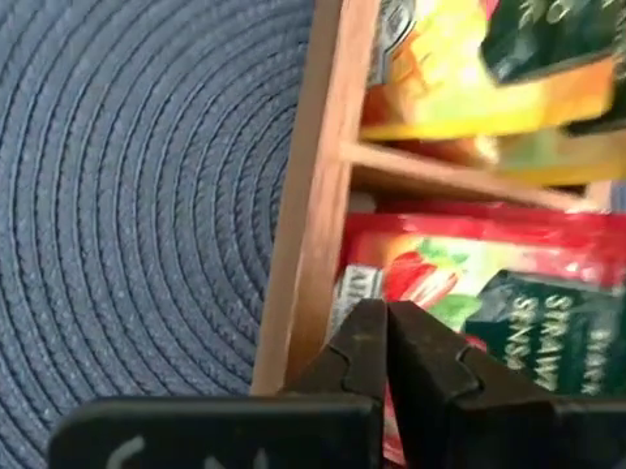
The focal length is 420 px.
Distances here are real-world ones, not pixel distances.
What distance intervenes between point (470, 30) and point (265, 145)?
67 millimetres

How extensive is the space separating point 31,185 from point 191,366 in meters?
0.07

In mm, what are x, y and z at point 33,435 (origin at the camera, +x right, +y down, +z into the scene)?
(-77, 56, 121)

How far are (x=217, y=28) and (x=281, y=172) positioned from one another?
4.8cm

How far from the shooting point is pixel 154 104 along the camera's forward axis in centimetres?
12.9

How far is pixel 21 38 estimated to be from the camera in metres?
0.12

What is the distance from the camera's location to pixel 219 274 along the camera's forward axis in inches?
5.19

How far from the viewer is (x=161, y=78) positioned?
12.9 centimetres

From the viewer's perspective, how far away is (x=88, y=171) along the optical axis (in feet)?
0.41

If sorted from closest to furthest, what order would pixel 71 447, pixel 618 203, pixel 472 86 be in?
pixel 71 447, pixel 472 86, pixel 618 203

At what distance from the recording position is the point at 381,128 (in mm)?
106

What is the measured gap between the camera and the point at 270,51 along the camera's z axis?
0.14m

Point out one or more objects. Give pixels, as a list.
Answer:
- wooden wall [313,196]
- red tea sachet [511,306]

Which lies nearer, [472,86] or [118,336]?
[472,86]

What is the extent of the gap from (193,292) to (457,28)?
102mm

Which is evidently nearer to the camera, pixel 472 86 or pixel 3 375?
pixel 472 86

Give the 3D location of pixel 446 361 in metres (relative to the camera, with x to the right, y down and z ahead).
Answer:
(0.022, 0.021, 0.068)

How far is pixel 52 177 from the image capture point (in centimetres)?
12.3
